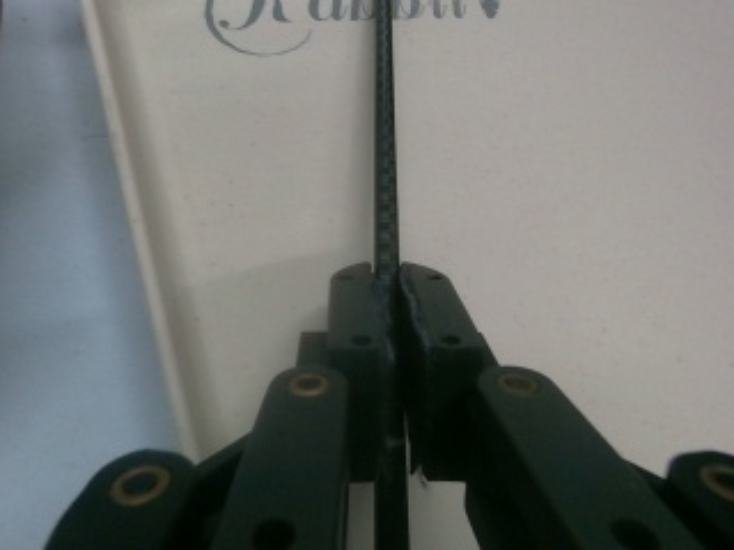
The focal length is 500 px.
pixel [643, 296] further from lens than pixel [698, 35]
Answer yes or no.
No.
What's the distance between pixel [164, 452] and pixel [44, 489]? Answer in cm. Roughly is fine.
5 centimetres.
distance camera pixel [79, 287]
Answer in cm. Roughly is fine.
10 centimetres.
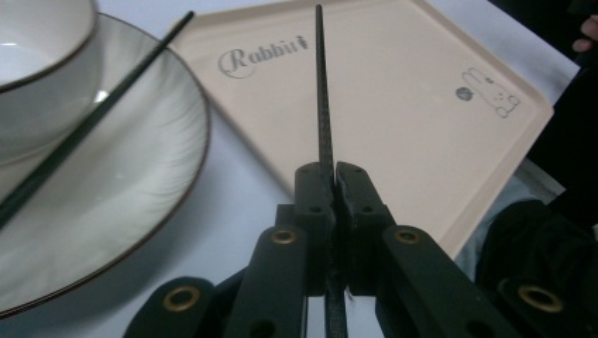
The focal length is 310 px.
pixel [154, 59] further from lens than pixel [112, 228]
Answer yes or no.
Yes.
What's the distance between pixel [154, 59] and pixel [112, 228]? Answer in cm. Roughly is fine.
11 centimetres.
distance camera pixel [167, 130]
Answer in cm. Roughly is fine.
18 centimetres.
